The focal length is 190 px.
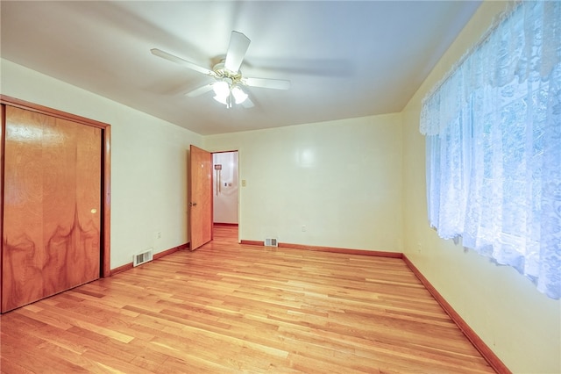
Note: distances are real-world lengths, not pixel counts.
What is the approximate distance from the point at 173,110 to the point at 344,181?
295 centimetres

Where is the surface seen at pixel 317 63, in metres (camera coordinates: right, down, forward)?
(0.35, -1.16, 1.76)

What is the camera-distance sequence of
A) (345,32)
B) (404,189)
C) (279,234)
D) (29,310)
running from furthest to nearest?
(279,234) > (404,189) > (29,310) > (345,32)

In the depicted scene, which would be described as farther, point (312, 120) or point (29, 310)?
point (312, 120)

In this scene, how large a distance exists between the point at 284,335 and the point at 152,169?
3004mm

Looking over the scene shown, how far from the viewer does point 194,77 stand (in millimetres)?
1957

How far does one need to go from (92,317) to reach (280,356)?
5.63 ft

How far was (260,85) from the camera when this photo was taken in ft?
5.81

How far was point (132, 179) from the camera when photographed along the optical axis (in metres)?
2.75

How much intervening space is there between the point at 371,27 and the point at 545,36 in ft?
3.02

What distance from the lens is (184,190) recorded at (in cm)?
369

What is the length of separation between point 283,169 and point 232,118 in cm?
128

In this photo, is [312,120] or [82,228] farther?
[312,120]

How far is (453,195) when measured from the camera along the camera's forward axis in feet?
4.92

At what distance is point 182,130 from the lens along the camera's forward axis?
3607mm

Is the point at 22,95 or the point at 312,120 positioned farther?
the point at 312,120

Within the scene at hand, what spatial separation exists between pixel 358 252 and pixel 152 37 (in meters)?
3.69

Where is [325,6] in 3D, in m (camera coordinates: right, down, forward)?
(0.29, -1.16, 1.21)

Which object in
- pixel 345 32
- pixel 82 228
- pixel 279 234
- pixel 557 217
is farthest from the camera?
pixel 279 234

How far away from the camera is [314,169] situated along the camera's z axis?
3469 mm

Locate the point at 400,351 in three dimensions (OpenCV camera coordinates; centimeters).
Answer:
(83, 115, 131)

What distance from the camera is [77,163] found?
2.19 meters

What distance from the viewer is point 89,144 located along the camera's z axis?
2287 millimetres
